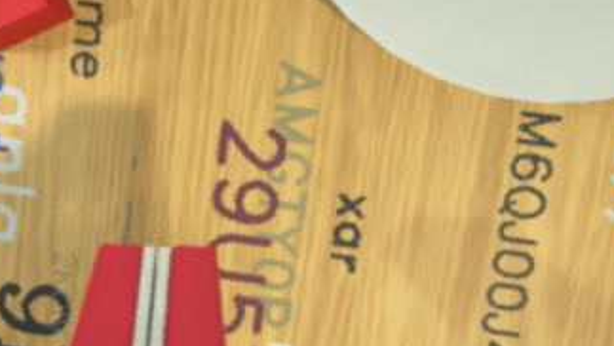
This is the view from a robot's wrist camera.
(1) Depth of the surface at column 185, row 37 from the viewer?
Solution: 20.8 centimetres
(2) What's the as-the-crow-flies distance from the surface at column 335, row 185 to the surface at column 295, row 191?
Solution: 1.1 centimetres
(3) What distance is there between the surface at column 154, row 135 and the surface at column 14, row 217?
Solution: 4.8 centimetres
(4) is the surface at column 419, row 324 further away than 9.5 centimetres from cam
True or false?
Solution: True
